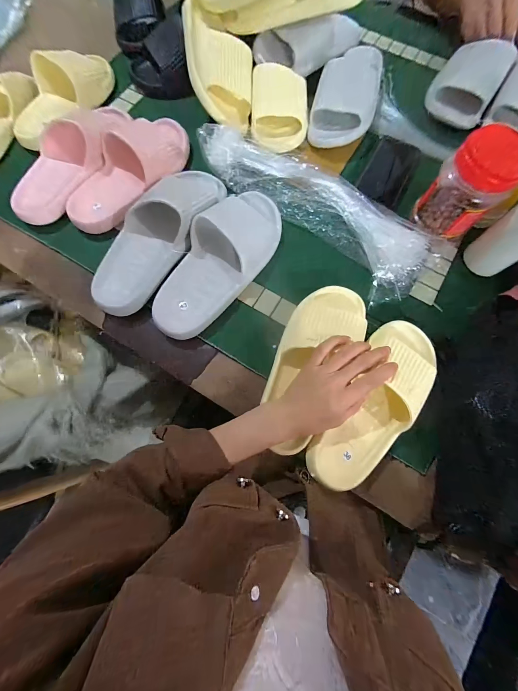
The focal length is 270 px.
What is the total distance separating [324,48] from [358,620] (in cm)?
83.8

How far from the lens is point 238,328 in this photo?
417mm

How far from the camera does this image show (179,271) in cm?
41.0

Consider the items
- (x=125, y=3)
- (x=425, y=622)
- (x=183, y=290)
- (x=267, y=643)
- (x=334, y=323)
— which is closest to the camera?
(x=267, y=643)

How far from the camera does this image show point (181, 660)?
0.142 meters

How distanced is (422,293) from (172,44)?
65.8 centimetres

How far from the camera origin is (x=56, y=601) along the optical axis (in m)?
0.154

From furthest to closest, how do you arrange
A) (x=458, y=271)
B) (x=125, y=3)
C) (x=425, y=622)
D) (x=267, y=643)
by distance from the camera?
(x=125, y=3), (x=458, y=271), (x=425, y=622), (x=267, y=643)

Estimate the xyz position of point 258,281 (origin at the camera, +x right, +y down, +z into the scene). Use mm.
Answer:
(-2, -103, 431)

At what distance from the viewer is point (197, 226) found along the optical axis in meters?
0.400

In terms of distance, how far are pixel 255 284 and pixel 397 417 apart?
280mm

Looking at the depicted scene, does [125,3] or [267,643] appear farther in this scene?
[125,3]

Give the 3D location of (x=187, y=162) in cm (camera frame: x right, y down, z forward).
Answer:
(-13.1, -33.6, 49.5)

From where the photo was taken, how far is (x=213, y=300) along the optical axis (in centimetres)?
40.8

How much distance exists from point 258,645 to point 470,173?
0.520m

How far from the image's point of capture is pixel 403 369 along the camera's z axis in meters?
0.344

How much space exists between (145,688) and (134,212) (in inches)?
19.31

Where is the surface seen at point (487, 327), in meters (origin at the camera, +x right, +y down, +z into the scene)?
(0.338, -0.026, 0.400)

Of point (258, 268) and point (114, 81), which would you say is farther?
point (114, 81)

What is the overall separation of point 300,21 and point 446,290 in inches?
21.98

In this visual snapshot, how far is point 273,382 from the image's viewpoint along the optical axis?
37.2 cm

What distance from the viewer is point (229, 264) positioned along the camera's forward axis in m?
0.412
